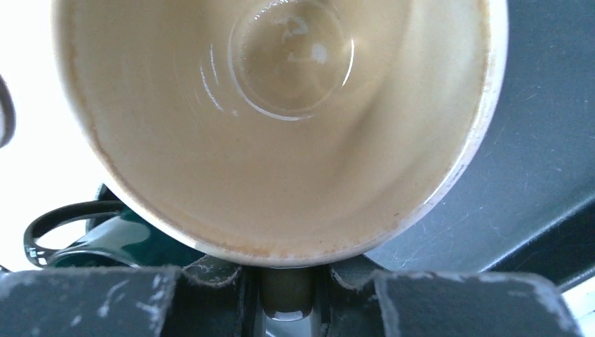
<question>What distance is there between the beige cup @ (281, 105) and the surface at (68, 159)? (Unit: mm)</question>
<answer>186 mm.</answer>
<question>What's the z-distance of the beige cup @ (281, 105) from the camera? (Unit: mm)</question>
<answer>142 mm.</answer>
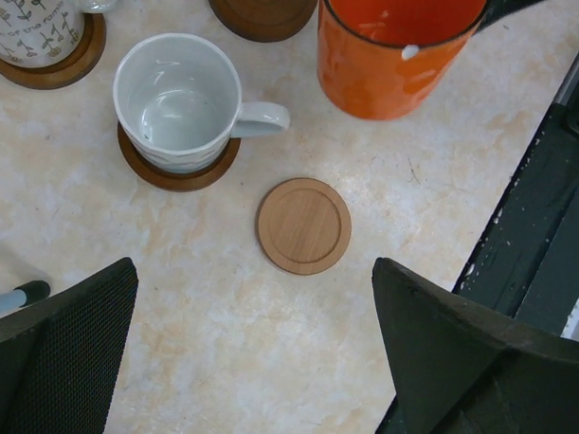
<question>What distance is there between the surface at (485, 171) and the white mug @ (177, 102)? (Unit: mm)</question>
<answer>316 mm.</answer>
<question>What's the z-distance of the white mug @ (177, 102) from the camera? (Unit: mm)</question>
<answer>359 mm.</answer>
